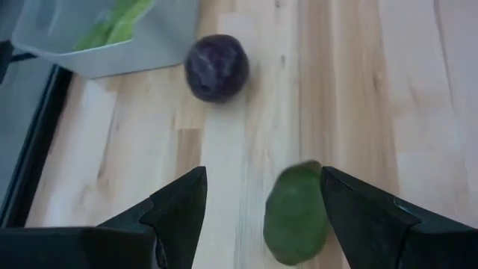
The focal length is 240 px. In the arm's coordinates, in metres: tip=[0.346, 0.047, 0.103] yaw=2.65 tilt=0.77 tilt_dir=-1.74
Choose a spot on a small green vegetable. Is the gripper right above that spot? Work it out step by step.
Small green vegetable: at (296, 213)
Going straight down, the gripper lands at: (285, 197)
Error right in the picture: about 0.007 m
Error up in the picture: about -0.010 m
Picture right, in the arm's axes = (cos(yaw), sin(yaw)) = (cos(2.65), sin(2.65)) = (-0.882, 0.472)
Picture up, in the arm's axes = (-sin(yaw), cos(yaw)) = (-0.472, -0.882)
Move = error right * picture right + error up * picture up = 0.007 * (-0.882, 0.472) + (-0.010) * (-0.472, -0.882) = (-0.001, 0.012) m
Target = tip + move = (0.346, 0.047) + (-0.001, 0.012) = (0.345, 0.059) m
Length of the move = sqrt((-0.001)^2 + 0.012^2) = 0.012 m
Lined up (within 0.02 m)? 0.012 < 0.02, so yes
